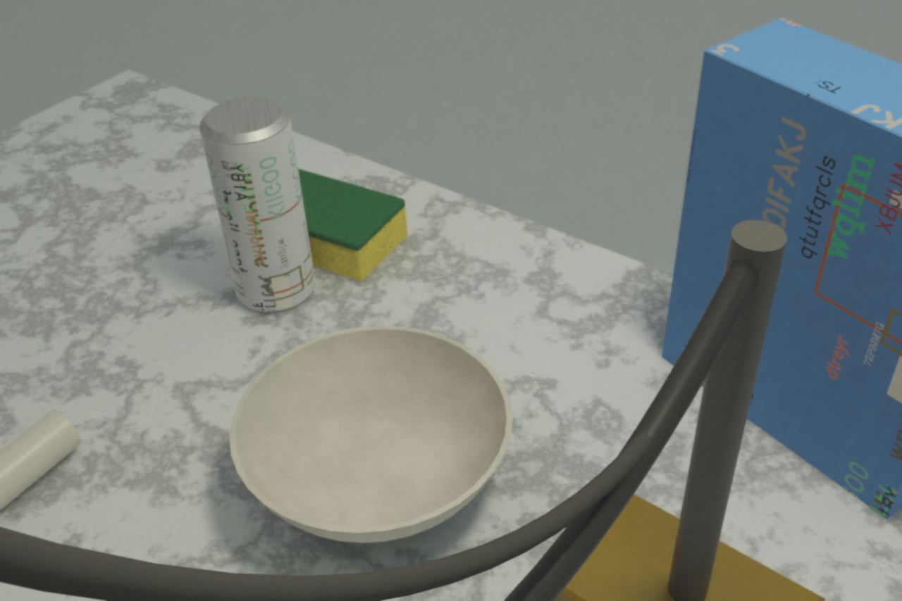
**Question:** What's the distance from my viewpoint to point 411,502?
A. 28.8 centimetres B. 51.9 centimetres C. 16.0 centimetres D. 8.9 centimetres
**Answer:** B

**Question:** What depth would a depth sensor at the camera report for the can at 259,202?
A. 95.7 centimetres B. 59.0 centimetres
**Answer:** B

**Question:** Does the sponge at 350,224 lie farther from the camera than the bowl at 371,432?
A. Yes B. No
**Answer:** A

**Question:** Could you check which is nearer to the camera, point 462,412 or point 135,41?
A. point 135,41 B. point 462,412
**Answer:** B

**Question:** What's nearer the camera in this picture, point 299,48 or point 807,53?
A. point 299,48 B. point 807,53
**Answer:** B

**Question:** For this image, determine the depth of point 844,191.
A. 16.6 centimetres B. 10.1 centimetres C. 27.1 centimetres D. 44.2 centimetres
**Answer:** D

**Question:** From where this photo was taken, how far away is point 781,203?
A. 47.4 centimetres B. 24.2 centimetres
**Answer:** A

